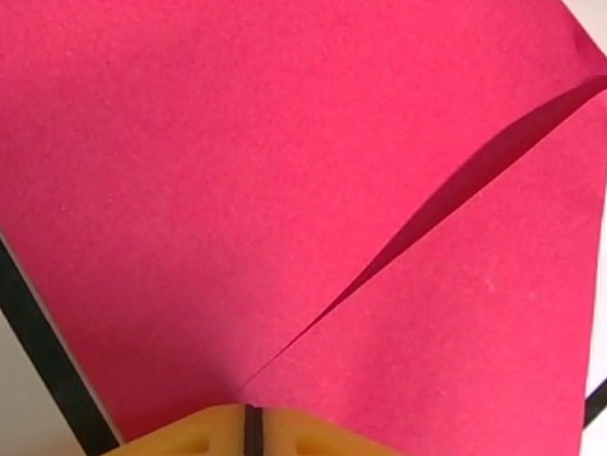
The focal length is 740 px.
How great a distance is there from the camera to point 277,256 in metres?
0.101

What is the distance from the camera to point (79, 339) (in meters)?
0.088

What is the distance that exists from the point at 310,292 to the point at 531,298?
0.041m

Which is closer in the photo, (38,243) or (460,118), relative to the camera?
(38,243)

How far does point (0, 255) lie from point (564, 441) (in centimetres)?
9.4

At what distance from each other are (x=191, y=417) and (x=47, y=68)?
4.5 cm

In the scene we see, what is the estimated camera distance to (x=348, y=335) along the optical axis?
106mm

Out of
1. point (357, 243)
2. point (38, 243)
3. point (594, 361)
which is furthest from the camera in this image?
point (594, 361)

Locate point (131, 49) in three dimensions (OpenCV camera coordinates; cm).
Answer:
(-2.2, -2.3, 9.2)

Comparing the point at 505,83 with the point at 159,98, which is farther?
the point at 505,83

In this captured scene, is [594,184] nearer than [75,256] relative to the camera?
No

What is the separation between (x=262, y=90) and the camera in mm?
101

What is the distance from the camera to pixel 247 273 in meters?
0.099

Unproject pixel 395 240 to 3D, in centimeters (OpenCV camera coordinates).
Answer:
(1.3, 0.2, 11.1)

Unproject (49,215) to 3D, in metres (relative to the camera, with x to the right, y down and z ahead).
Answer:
(-0.031, -0.001, 0.087)

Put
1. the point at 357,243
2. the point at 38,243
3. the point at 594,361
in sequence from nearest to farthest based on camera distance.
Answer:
the point at 38,243, the point at 357,243, the point at 594,361

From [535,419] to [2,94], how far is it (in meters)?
0.094

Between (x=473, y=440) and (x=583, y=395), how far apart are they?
0.97 inches

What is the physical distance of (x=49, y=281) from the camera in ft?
0.284

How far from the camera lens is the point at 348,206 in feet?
0.352

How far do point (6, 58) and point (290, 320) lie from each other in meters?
0.050

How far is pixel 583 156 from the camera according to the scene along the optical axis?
0.130 metres

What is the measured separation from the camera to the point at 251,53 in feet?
0.328
